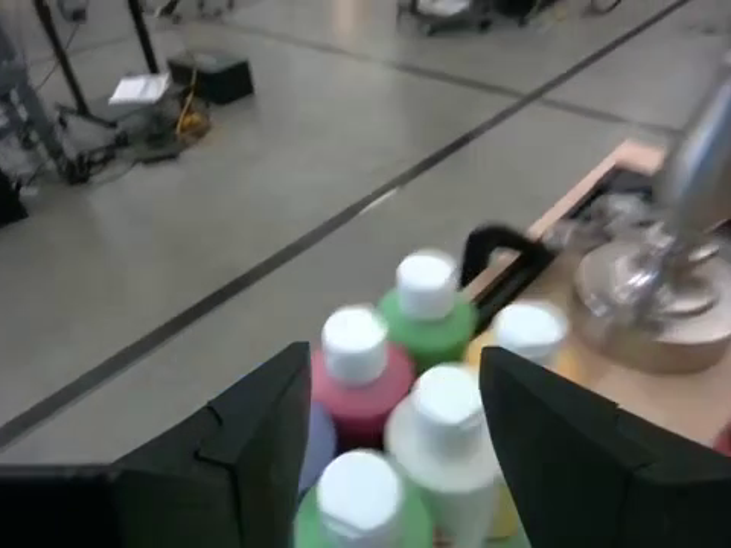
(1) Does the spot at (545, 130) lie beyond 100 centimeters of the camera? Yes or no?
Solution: yes
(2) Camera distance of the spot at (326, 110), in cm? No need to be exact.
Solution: Maybe 289 centimeters.
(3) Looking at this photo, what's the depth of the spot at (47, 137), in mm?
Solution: I'd say 2337 millimeters.
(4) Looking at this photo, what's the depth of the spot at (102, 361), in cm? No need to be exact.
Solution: About 153 centimeters.
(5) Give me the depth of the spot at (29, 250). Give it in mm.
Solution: 2005 millimeters or so.
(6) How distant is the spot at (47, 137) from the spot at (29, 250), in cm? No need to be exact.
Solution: I'd say 67 centimeters.
